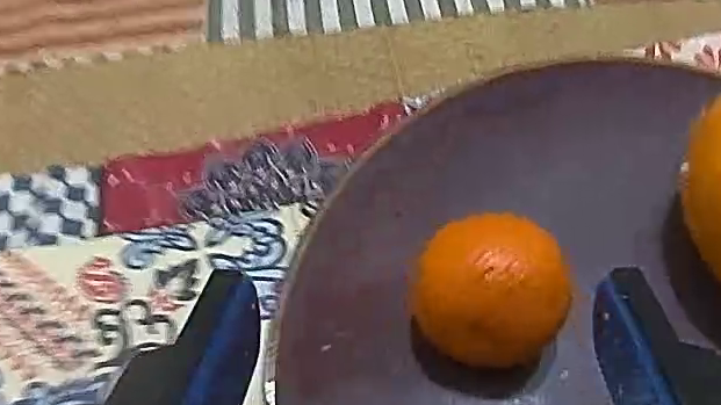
Prompt: In this wrist photo, which way must the small orange at (x=489, y=295) be shifted sideways to sit at the horizontal centre?
Response: left

Prompt: Does the small orange at (x=489, y=295) have a width above 90 millimeters? True or false?
Response: false

